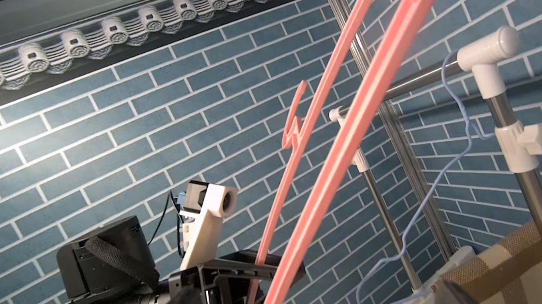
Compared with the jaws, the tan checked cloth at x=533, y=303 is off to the right.
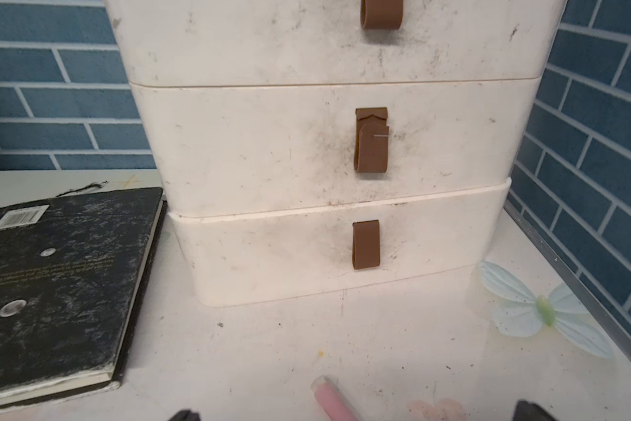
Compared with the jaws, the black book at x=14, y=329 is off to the left.
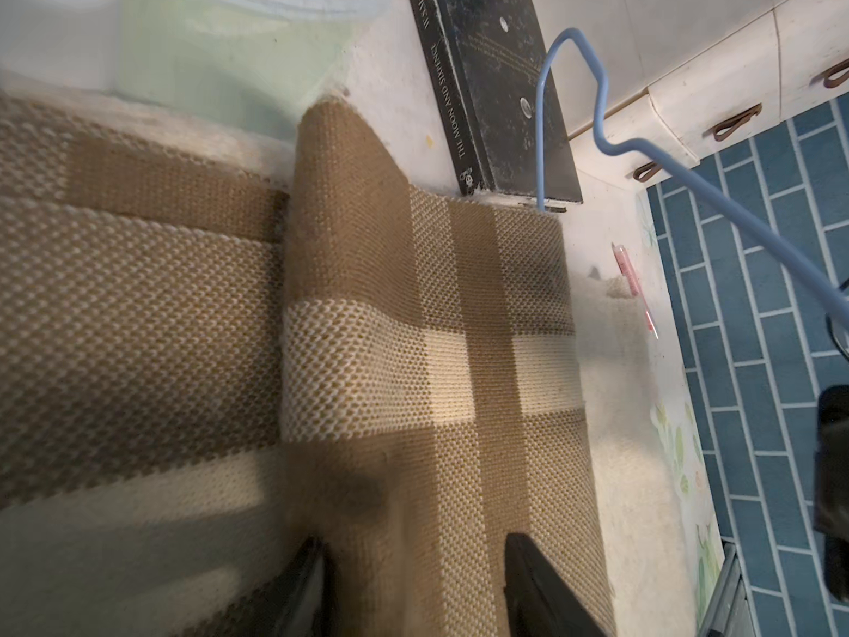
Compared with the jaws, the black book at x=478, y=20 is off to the right.
